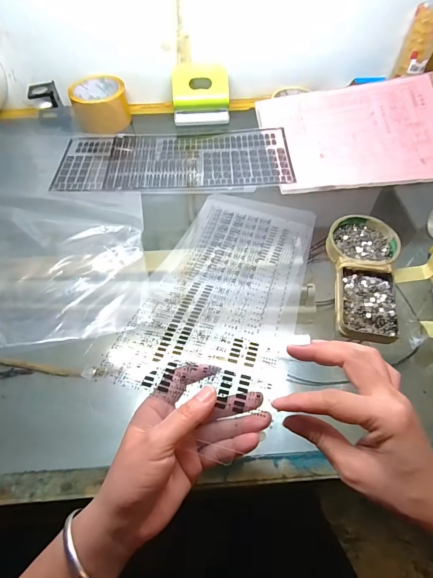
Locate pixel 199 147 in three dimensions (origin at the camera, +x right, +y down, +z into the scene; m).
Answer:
(-0.029, -0.241, 0.559)

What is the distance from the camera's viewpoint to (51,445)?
1.646ft

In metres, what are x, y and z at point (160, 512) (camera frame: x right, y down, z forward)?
(-0.042, 0.168, 0.246)

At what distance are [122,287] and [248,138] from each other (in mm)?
352

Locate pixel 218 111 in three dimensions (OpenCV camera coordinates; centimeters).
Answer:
(0.4, -32.3, 59.8)

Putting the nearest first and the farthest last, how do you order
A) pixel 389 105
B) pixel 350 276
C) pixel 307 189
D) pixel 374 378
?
1. pixel 374 378
2. pixel 350 276
3. pixel 307 189
4. pixel 389 105

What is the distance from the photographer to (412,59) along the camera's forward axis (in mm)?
572

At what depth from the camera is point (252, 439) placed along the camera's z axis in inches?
10.16

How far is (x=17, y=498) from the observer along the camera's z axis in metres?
0.281

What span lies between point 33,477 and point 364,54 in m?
0.781

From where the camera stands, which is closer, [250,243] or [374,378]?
[374,378]

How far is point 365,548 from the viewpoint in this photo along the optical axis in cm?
87.6

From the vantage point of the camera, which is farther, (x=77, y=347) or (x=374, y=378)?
(x=77, y=347)

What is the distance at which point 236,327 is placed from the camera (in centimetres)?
32.0

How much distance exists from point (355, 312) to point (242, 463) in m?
0.195

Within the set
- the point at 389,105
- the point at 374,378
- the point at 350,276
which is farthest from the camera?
the point at 389,105

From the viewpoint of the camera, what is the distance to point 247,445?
0.258 metres

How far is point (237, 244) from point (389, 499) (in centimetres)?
30.3

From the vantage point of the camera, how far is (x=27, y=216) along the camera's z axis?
454mm

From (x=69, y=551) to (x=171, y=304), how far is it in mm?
210

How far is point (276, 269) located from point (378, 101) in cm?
41.2

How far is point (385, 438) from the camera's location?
21.3 cm

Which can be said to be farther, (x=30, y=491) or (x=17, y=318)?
(x=17, y=318)
